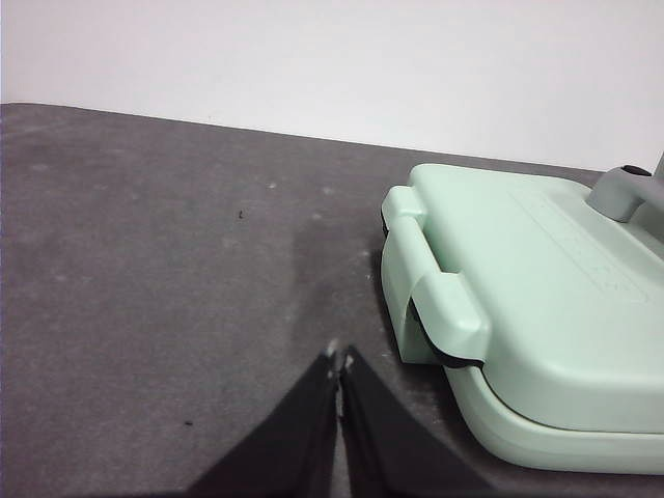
Along the viewing direction, how far away is the spot at (389, 134)?
Answer: about 28.0 inches
what is distance between the spot at (95, 445) and the spot at (49, 338)
Answer: about 3.4 inches
Estimate the camera's range to the spot at (95, 445).
Answer: about 8.9 inches
In this picture, how far from the camera is the spot at (258, 97)?
Answer: about 26.2 inches
What distance is the spot at (576, 451) from the camera at?
Answer: about 8.6 inches
the camera and the spot at (398, 353) more than 20 inches apart? True or false?
Answer: false
